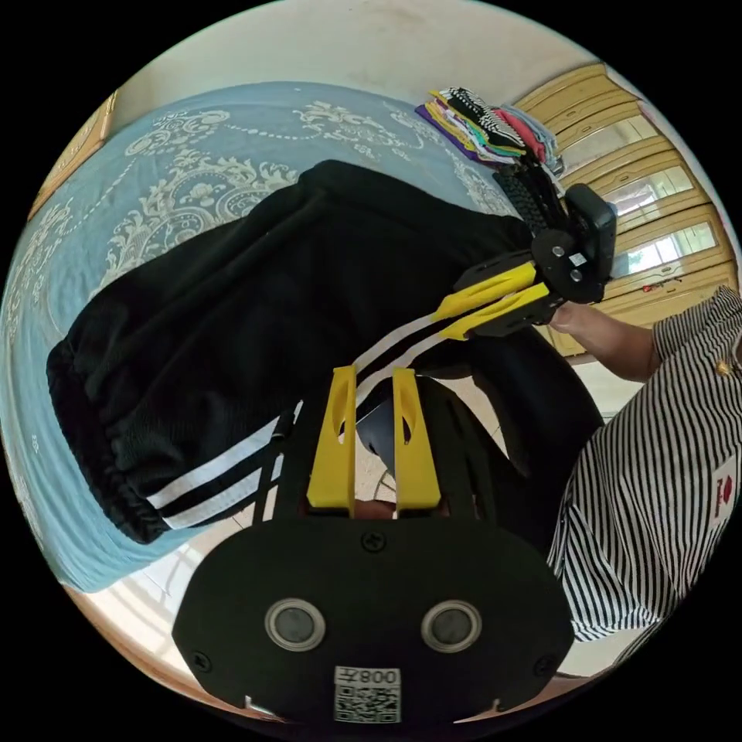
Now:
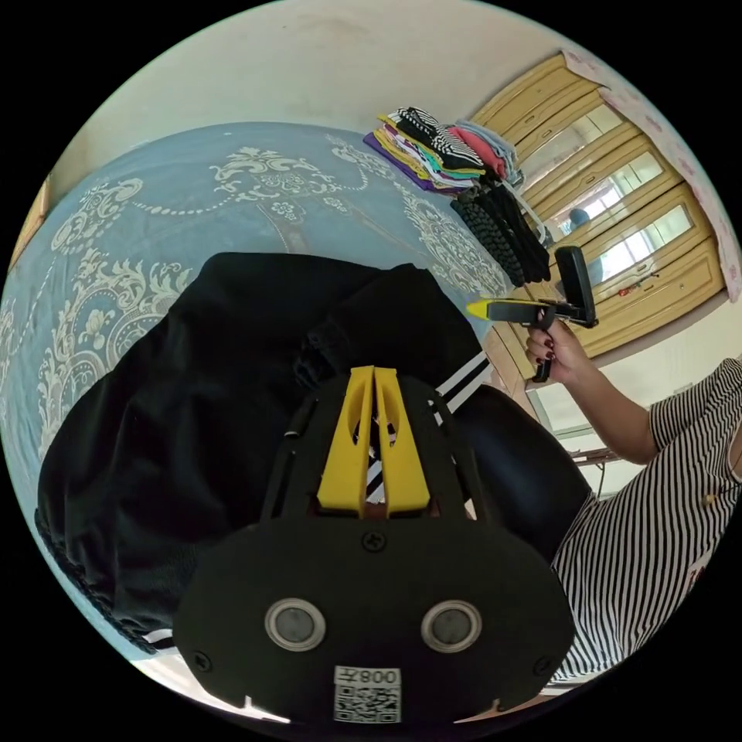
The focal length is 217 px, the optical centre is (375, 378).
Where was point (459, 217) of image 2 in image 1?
[500, 187]
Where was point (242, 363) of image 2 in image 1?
[350, 229]
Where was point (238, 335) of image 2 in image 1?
[347, 212]
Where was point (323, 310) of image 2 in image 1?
[405, 215]
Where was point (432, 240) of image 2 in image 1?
[477, 197]
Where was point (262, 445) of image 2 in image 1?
[363, 281]
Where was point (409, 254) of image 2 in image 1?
[460, 202]
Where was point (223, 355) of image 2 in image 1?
[337, 220]
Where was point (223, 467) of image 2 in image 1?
[333, 286]
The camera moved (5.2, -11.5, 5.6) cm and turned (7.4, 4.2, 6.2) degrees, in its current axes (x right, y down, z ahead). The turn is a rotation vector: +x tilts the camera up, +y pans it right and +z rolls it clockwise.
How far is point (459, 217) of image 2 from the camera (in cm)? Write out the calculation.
In image 1: (500, 187)
Lens distortion: too large to triangulate
Estimated depth ≈ 57.4 cm
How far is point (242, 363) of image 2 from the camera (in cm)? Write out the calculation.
In image 1: (350, 229)
Lens distortion: too large to triangulate
Estimated depth ≈ 15.8 cm
